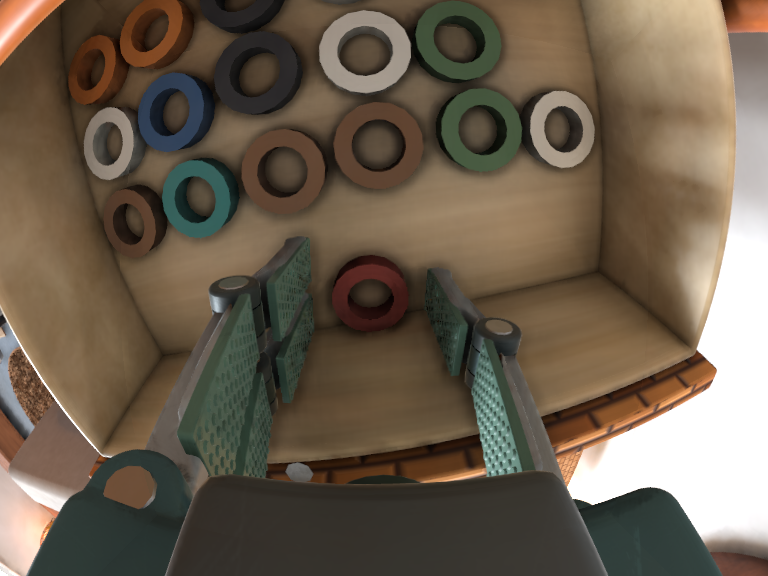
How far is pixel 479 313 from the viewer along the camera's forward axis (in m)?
0.154

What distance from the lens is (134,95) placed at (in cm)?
14.4

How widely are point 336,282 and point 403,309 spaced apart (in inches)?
1.73

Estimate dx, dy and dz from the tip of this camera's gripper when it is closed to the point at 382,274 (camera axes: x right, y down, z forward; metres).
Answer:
(0.007, -0.016, 0.018)

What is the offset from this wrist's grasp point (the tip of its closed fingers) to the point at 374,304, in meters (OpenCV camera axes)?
(0.002, 0.002, 0.043)

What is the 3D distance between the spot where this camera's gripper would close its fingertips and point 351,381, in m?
0.042

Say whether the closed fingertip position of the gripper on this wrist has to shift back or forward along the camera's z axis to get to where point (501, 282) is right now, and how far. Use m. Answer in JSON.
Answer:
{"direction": "forward", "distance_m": 0.041}

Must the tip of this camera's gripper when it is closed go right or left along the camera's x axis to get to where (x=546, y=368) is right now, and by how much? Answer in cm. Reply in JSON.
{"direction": "right", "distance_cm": 8.8}

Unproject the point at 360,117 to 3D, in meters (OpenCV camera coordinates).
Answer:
(-0.012, -0.085, 0.153)

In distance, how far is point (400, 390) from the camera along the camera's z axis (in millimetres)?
160

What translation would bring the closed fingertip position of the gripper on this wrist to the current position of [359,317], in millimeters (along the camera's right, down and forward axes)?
(-7, 9, 30)

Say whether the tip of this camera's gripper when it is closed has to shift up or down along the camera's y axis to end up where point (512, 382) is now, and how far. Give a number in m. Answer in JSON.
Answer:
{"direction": "down", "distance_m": 0.021}

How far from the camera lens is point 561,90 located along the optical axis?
16.0 cm

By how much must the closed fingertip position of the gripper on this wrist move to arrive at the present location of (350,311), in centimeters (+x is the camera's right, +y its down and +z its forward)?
(-1.2, 0.6, 2.7)

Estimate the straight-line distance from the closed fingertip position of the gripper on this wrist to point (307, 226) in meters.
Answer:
0.061

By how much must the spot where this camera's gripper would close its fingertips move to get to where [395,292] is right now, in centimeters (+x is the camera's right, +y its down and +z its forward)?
(1.5, -0.6, 2.3)

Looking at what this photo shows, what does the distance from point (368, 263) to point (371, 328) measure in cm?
4.3

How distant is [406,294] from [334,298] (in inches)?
1.69

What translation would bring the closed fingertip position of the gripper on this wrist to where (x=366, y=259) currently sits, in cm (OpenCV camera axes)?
(-0.2, -2.5, 2.2)

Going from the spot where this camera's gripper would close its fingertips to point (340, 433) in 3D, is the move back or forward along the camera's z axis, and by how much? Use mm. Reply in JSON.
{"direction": "back", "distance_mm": 34}
